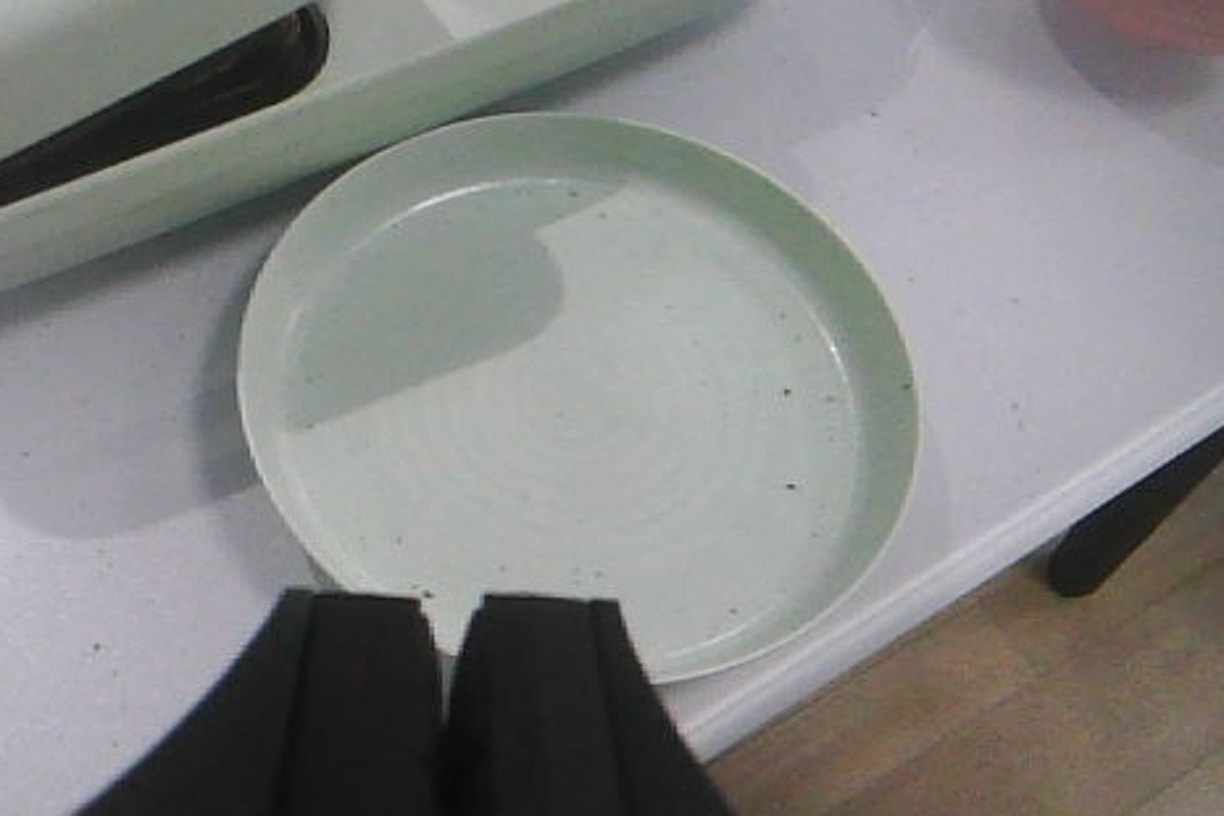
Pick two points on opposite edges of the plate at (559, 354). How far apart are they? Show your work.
True span ≈ 18.4 cm
Opposite edges: (240, 345), (918, 440)
Span in the image = √((918 - 240)² + (440 - 345)²) = 685 px
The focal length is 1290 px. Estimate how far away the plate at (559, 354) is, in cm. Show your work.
Depth = focal length × true span / span in the image = 1290 × 18.4 / 685 = 34.7 cm
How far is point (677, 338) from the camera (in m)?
0.376
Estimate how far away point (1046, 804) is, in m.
1.099
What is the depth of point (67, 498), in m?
0.342
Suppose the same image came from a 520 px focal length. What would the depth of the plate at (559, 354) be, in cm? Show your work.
Depth = focal length × true span / span in the image = 520 × 18.4 / 685 = 14.0 cm
